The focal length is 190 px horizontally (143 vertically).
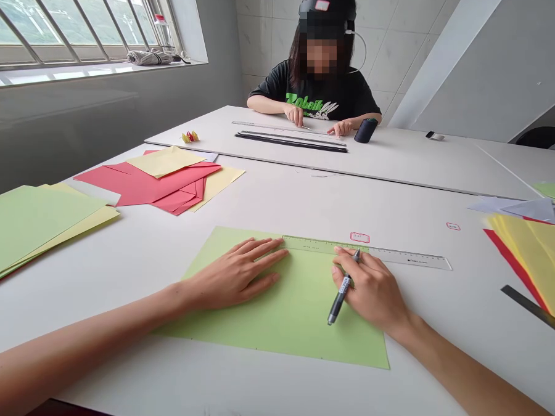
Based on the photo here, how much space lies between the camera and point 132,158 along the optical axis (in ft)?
1.843

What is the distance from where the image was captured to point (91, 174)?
1.673 feet

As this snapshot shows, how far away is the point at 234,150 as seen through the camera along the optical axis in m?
0.603

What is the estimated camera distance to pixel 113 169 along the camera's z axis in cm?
52.1

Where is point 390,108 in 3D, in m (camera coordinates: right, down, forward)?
(0.917, -1.061, 1.460)

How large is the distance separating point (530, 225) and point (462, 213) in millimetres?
144

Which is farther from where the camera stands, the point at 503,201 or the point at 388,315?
the point at 503,201

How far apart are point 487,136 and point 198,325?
1.356m

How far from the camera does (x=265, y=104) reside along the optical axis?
0.873 meters

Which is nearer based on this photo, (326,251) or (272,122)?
(326,251)

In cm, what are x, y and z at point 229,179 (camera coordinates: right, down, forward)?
(-12.1, -10.0, 51.1)

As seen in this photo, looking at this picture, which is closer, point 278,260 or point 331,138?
point 278,260

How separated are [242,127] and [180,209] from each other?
1.783 ft

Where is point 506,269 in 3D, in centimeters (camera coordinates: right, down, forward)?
(43.6, 15.5, 34.2)

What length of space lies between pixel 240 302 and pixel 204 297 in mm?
46

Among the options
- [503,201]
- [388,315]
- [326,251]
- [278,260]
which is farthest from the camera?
[503,201]

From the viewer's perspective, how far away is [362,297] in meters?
0.255

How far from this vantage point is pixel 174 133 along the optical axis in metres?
0.682

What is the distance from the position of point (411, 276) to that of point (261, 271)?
0.841 feet

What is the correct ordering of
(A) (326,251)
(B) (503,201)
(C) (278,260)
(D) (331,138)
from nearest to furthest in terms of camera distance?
(C) (278,260) → (A) (326,251) → (B) (503,201) → (D) (331,138)

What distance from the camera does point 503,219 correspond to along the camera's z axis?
43.1cm

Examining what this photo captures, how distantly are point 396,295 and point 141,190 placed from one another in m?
0.554

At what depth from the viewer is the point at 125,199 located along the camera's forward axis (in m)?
0.443
